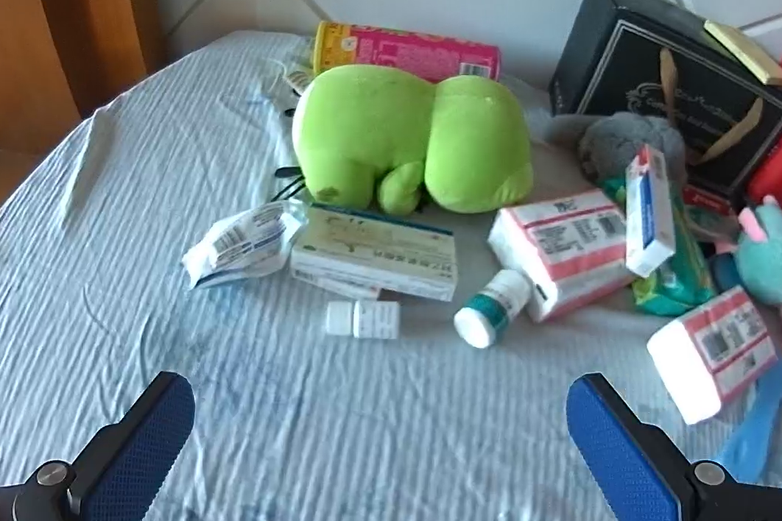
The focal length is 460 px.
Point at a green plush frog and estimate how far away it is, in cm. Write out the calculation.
Pixel: (384, 131)
Edge pixels: (292, 130), (529, 155)
Apparent size = sqrt((529 - 292)^2 + (155 - 130)^2) = 238 px
Physical size ≈ 19.6 cm
Depth = focal length * physical size / apparent size = 460 * 19.6 / 238 = 37.9 cm
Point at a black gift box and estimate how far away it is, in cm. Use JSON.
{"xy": [609, 71], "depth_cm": 41.3}
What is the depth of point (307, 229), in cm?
34.0
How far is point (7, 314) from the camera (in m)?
0.295
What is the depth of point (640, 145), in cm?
40.7
